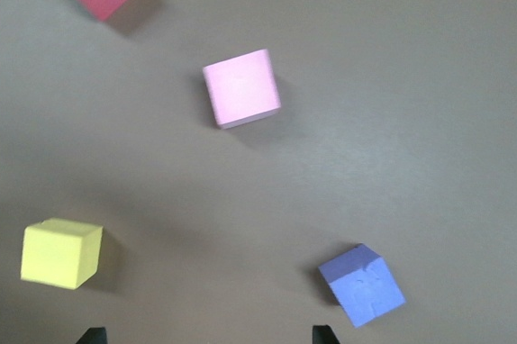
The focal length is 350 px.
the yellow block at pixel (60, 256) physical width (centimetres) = 8
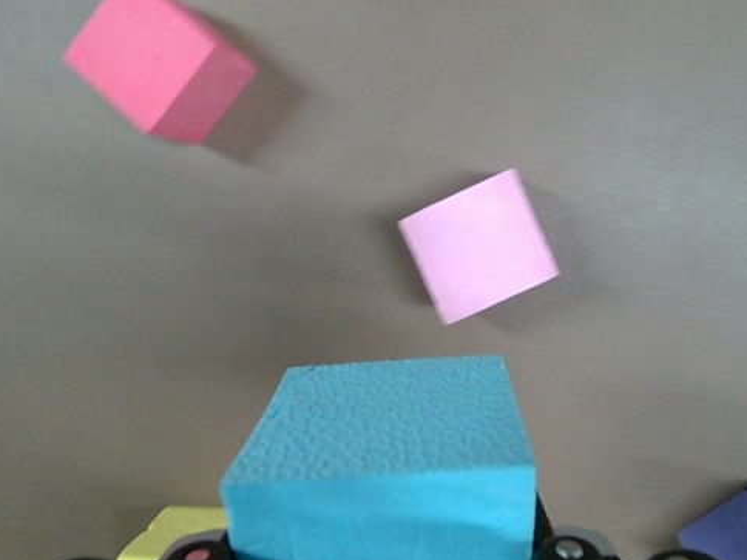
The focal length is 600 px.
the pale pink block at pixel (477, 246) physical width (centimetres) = 6
